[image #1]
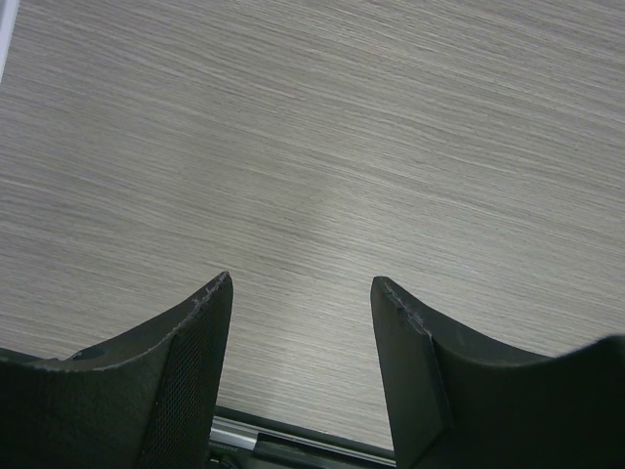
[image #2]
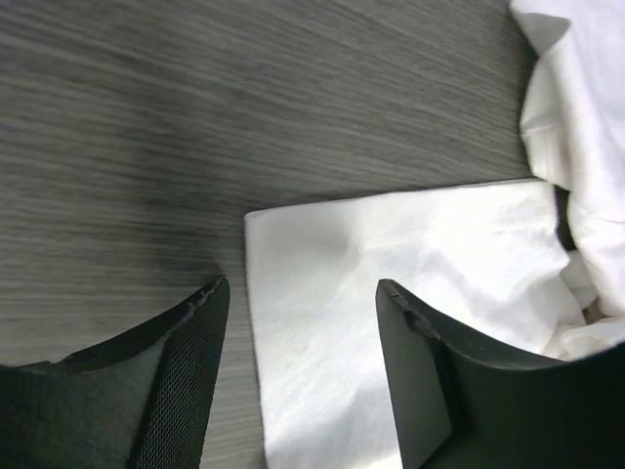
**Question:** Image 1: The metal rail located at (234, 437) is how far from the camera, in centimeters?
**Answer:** 32.9

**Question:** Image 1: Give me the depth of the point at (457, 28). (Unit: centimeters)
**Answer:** 31.0

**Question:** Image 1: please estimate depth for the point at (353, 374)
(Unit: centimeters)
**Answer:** 32.7

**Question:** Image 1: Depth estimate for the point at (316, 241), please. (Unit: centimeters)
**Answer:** 31.8

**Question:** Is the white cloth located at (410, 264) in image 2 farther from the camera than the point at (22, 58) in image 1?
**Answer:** Nope.

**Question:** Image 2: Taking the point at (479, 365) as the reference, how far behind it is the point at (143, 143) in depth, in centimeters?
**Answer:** 6.1

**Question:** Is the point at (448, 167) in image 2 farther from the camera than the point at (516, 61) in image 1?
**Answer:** Nope.

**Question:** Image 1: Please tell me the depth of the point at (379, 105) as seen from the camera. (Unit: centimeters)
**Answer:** 31.2

